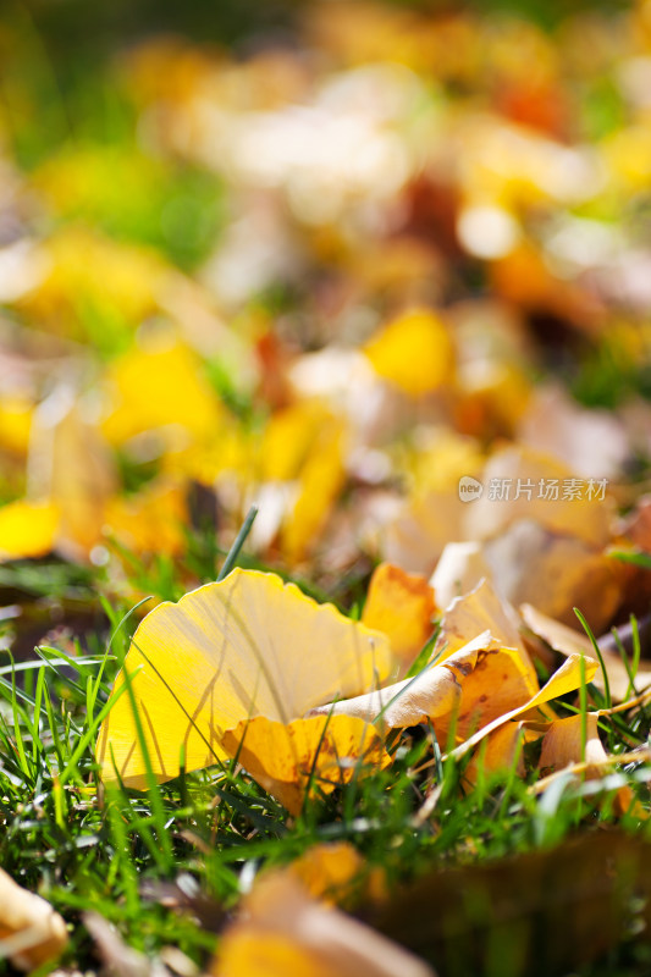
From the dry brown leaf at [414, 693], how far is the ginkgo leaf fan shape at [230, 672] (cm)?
About 3.8 cm
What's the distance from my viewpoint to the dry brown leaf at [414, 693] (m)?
About 0.306 m
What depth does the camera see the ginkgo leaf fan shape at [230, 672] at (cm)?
About 30.8 cm
